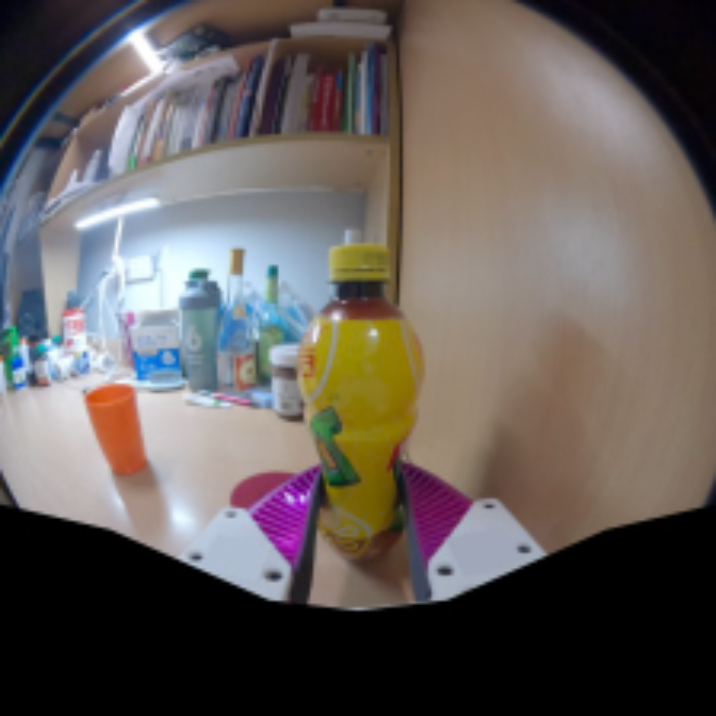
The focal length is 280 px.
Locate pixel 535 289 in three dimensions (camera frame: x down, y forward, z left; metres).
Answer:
(-0.036, 0.127, -0.095)

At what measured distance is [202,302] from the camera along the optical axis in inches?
18.25

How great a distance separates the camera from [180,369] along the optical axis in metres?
0.552

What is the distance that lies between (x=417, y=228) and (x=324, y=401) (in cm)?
29.9

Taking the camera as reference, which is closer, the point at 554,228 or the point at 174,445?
the point at 554,228

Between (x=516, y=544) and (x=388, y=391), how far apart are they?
0.074m

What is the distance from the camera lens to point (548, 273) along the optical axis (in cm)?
11.5

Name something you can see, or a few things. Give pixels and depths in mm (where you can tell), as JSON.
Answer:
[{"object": "orange cup", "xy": [119, 426]}, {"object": "bench", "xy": [161, 481], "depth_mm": 227}]

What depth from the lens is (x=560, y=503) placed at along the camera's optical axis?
9.2cm

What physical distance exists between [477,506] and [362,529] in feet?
0.205

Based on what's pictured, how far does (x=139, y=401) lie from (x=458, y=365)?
552mm

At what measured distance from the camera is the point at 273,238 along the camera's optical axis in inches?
28.01

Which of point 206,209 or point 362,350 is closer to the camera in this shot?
point 362,350

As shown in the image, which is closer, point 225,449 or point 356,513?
point 356,513

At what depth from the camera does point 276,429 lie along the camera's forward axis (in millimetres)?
389

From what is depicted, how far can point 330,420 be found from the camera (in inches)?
4.16

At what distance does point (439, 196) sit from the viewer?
0.248 metres

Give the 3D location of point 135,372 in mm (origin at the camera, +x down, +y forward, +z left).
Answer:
(38, 495, 526)
